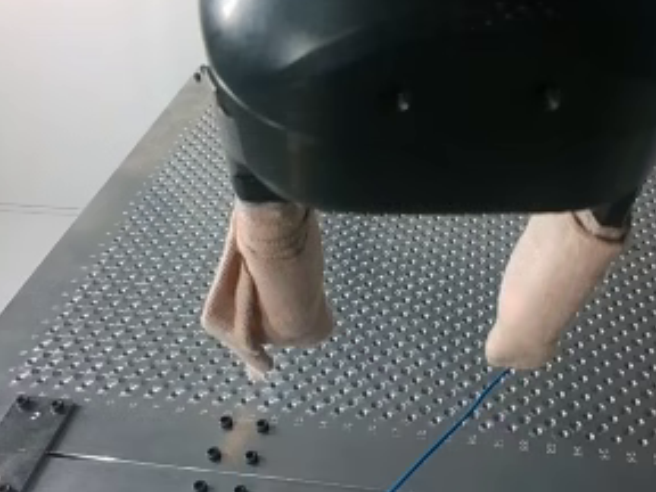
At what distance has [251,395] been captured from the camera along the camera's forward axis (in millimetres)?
596

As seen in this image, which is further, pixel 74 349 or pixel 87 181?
pixel 87 181

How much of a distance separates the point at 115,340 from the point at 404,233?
314 mm

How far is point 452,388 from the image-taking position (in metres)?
0.59

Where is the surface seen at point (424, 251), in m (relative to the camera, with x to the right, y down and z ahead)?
(0.102, 0.006, 0.726)

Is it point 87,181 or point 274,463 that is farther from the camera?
point 87,181

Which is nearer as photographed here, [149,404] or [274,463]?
[274,463]

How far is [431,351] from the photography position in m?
0.62

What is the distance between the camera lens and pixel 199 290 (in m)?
0.71

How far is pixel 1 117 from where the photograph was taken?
181.1 cm

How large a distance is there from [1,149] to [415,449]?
1678mm

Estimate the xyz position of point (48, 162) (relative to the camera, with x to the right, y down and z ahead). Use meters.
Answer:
(-0.723, -0.214, 1.877)

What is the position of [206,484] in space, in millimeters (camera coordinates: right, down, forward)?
(-92, 181, 527)

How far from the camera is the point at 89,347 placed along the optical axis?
2.151 feet

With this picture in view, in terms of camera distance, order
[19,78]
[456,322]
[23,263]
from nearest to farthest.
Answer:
[456,322]
[19,78]
[23,263]

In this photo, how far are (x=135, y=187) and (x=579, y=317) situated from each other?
1.782 feet

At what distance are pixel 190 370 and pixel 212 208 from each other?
0.26m

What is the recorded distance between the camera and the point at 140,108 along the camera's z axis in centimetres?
170.4

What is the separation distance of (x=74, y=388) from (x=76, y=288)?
14.1cm

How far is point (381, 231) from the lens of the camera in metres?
0.76

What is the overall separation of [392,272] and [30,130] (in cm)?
141.3

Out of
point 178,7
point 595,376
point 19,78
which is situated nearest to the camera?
point 595,376

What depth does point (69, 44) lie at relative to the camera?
5.363ft
